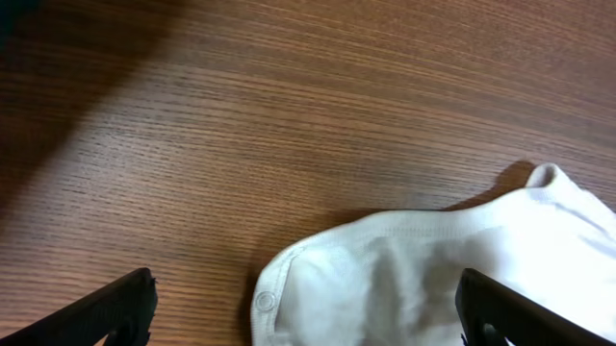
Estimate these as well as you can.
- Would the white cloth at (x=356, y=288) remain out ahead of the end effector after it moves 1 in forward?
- yes
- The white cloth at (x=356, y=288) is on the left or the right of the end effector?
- right
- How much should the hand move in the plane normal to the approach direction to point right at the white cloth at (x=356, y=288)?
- right 1.0 in, down 2.1 in
